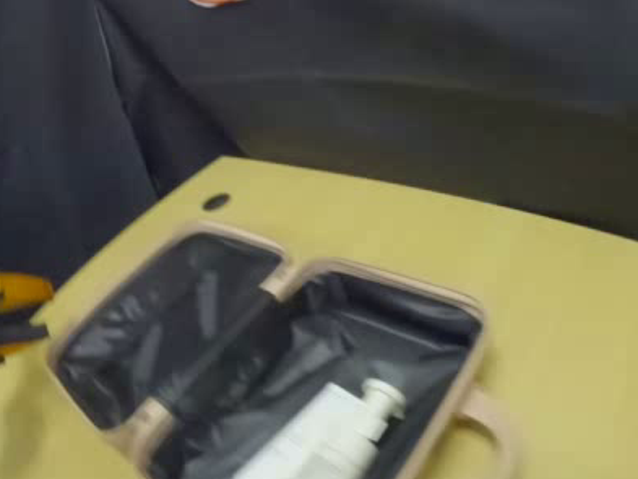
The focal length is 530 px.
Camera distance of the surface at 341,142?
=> 80.2 cm
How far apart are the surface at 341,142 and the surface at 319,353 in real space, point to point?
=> 40.6 cm
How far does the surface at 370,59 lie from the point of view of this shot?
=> 69.7 cm
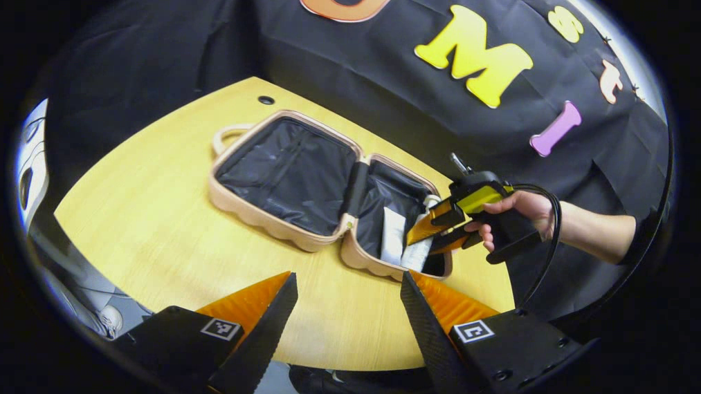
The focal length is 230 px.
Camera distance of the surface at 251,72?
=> 58.7 cm
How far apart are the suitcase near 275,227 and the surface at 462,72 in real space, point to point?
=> 69.4 cm
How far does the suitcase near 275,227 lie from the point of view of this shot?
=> 28.4 cm
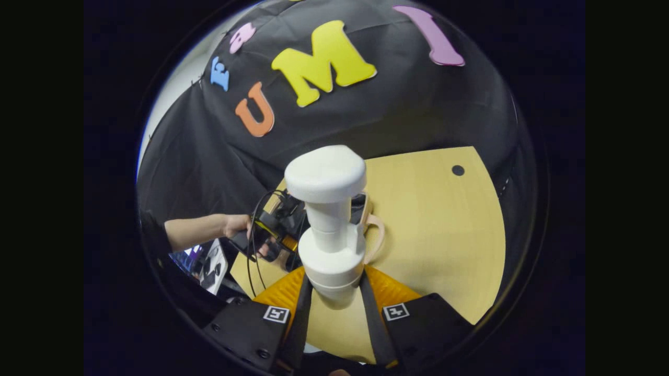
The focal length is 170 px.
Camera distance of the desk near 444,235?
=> 39.3 cm
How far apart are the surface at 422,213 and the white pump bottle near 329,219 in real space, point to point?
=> 48.5 cm
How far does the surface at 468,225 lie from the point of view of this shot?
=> 36.6 cm
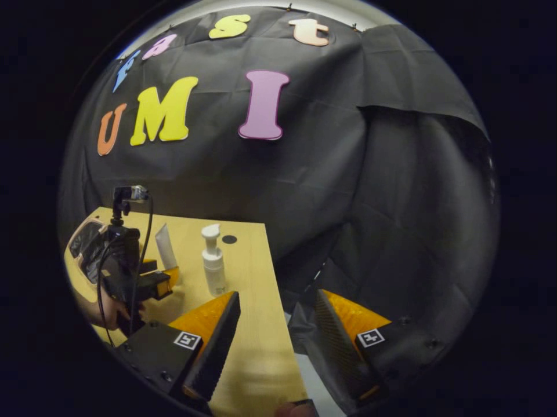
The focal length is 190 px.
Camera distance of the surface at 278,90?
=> 63.7 cm
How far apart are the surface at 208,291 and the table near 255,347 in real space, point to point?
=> 21.8 cm
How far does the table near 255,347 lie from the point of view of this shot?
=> 30.3 cm
